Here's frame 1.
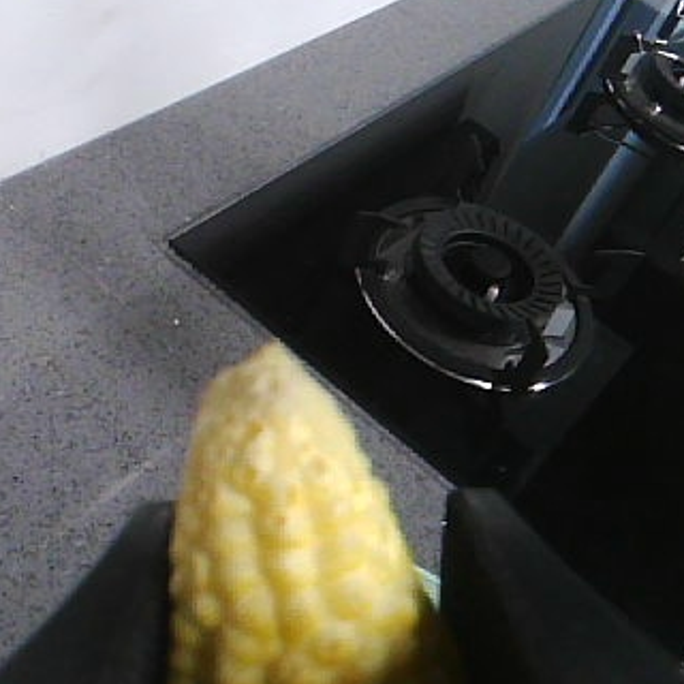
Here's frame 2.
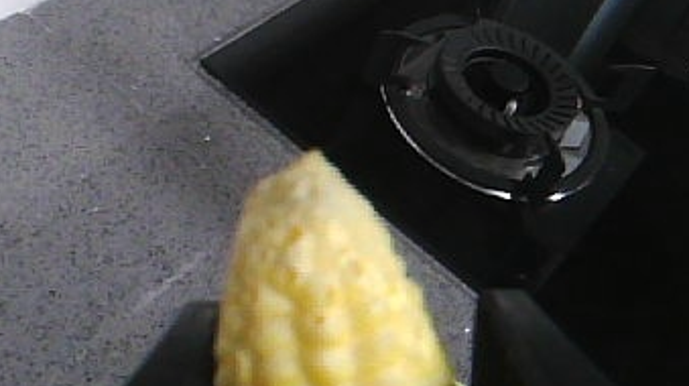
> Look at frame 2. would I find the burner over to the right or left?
Right
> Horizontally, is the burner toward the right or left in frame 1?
Right
